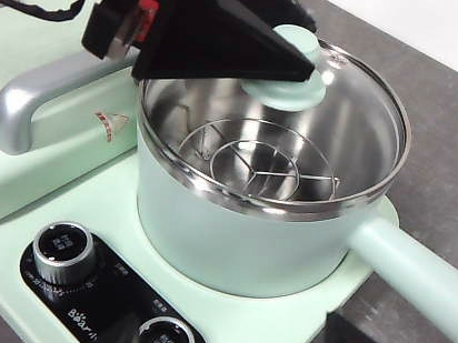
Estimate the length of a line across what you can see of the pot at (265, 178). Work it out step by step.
True size ≈ 14.0 cm
Edge pixels: (183, 273), (400, 168)
Size in the image = √((400 - 183)² + (273 - 168)²) = 241 px
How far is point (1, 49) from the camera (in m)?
0.37
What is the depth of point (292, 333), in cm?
29.9
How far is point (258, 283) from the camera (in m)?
0.30
